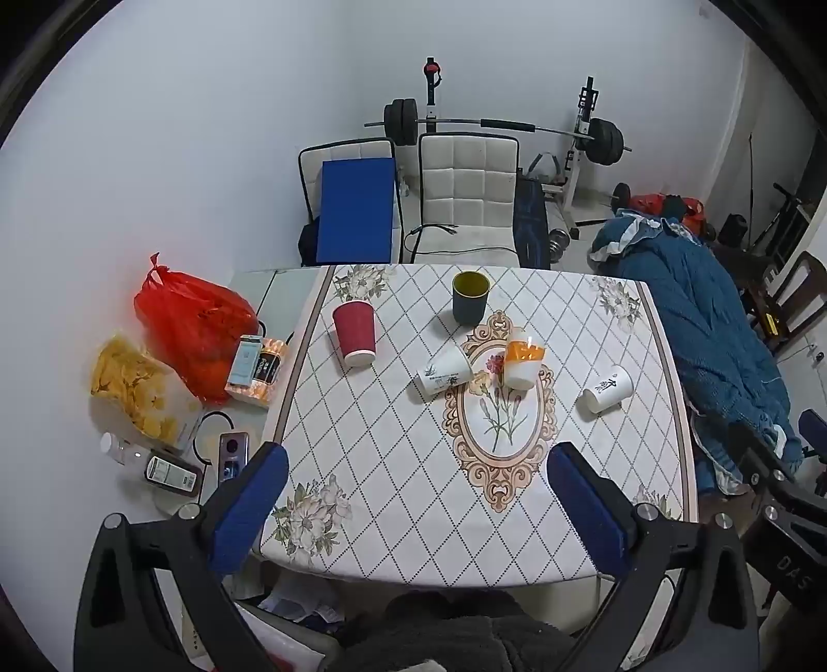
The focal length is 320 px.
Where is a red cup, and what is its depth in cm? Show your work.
Pixel: (354, 316)
Endpoints: (352, 300), (356, 366)
Span in the image = √((356 − 352)² + (366 − 300)²) = 66 px
Real span ≈ 12.9 cm
Distance = focal length × real span / span in the image = 320 × 12.9 / 66 = 62.5 cm
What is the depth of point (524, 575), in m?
0.40
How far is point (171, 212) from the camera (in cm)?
52.0
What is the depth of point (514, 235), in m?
1.30
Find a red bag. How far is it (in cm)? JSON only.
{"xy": [196, 320], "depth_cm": 52.7}
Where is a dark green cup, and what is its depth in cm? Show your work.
Pixel: (472, 288)
Endpoints: (470, 326), (471, 271)
Span in the image = √((471 − 470)² + (326 − 271)²) = 55 px
Real span ≈ 11.3 cm
Distance = focal length × real span / span in the image = 320 × 11.3 / 55 = 65.7 cm
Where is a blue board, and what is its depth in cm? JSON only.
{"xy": [357, 187], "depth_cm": 110.0}
